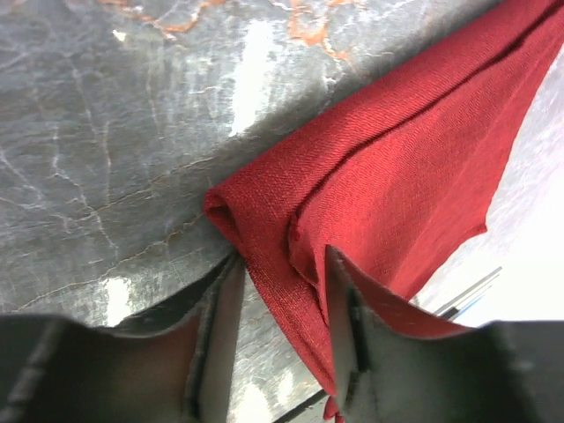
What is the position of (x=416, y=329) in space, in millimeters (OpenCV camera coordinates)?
(27, 24, 70)

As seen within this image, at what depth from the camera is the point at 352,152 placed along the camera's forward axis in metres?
0.148

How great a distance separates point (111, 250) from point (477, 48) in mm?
180

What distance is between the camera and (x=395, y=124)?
156 millimetres

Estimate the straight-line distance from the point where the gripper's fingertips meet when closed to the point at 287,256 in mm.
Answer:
4

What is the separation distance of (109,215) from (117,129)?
2.7cm

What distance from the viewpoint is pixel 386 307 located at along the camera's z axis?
8.7 cm

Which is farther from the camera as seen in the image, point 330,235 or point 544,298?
point 544,298

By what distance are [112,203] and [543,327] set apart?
105 mm

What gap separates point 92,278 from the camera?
0.366 feet

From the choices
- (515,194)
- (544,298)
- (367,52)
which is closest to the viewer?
(367,52)

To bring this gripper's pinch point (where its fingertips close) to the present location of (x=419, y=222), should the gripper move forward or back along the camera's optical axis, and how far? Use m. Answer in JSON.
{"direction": "forward", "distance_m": 0.083}

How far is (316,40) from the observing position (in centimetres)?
11.8

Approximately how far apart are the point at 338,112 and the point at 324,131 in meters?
0.010

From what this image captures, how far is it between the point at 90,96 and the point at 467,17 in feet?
0.568

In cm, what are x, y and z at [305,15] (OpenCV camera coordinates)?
(0.6, -6.4, 11.0)

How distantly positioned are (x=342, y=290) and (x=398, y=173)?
0.101 meters

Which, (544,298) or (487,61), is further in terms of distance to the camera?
(544,298)

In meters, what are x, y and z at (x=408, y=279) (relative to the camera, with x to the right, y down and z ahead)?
(0.108, 0.059, 0.305)

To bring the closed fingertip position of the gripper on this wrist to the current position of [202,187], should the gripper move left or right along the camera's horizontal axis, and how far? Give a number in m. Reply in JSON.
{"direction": "left", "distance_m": 0.028}

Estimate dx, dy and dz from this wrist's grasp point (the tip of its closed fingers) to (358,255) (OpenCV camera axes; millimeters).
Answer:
(44, 7, 58)

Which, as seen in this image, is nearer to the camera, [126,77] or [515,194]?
[126,77]

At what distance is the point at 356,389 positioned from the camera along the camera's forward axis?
3.17 inches

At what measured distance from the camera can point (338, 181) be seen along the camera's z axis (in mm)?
151

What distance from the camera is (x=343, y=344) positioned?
3.89 inches

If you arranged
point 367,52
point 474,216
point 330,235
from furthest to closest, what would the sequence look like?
1. point 474,216
2. point 330,235
3. point 367,52

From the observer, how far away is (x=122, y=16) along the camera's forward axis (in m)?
0.080
